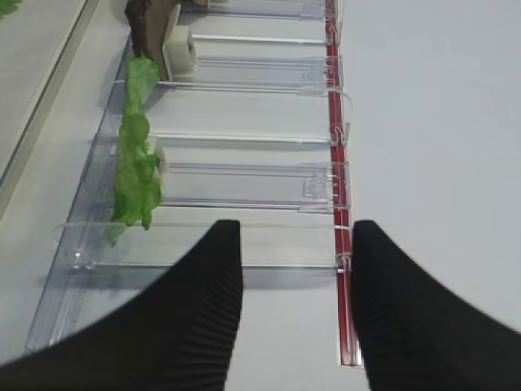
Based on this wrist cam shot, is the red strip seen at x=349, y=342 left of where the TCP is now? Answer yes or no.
no
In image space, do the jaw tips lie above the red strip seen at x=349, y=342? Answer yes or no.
yes
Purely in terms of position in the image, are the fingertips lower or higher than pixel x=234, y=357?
higher
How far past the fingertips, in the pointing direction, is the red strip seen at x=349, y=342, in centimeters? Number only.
10.8
